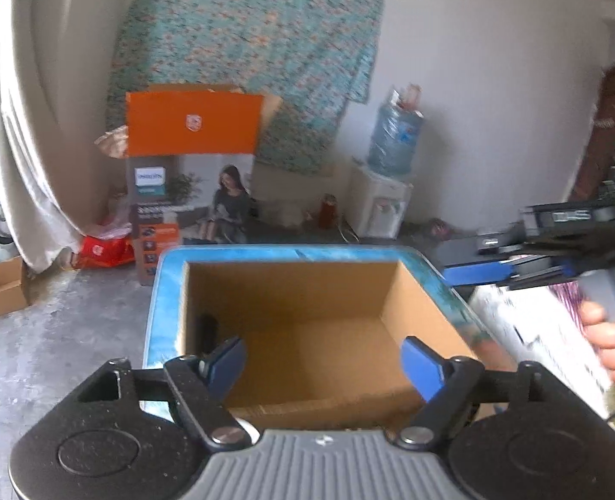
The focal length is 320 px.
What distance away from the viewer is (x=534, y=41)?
1499 millimetres

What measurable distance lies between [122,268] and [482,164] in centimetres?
225.3

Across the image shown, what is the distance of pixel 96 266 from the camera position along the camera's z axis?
3.839 ft

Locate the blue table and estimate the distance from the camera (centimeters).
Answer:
[162,300], 47.4 centimeters

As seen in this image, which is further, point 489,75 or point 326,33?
point 489,75

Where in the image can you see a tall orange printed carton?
(192, 167)

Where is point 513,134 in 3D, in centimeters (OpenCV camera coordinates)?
(148.2, -87.0, 186.7)

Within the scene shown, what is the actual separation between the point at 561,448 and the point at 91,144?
1618mm

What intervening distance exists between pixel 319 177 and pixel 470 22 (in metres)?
1.43

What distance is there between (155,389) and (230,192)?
42.21 inches

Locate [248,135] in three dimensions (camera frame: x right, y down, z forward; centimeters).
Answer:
(-19.8, -38.0, 100.0)

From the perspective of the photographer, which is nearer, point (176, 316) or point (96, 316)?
point (176, 316)

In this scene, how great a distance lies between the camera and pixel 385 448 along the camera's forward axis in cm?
5.3

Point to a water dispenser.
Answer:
(389, 189)

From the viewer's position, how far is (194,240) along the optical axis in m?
1.16

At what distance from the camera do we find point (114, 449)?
4.7cm

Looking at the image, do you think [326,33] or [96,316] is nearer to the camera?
[96,316]

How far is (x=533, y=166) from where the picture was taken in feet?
6.68

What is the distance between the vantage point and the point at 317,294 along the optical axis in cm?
46.8

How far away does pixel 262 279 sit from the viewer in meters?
0.43

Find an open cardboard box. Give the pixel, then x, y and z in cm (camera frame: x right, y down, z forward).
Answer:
(304,288), at (-0.5, 5.4, 45.6)
